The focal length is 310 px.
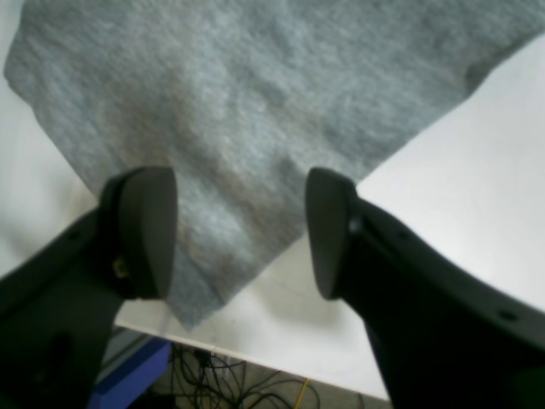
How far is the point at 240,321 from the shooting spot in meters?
0.14

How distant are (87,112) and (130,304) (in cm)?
9.8

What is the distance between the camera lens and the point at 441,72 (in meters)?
0.12

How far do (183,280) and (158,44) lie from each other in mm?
109

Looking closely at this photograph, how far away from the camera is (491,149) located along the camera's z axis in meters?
0.13

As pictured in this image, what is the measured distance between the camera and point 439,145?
0.420 feet

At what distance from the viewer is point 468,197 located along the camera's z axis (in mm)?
127

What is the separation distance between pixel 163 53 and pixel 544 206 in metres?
0.17

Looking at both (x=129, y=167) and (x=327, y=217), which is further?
(x=129, y=167)

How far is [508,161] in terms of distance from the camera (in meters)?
0.12

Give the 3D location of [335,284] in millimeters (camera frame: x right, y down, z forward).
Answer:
(17, 22, 87)

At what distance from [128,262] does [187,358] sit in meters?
0.98

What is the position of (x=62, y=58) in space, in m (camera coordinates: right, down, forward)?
(-0.106, -0.073, 0.145)

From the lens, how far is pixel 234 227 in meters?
0.14

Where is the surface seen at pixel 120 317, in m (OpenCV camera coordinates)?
(-0.077, 0.057, 0.149)

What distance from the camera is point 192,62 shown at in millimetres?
136

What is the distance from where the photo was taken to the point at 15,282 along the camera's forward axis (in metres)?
0.06

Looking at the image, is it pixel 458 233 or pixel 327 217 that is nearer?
pixel 327 217

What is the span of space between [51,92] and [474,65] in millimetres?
188
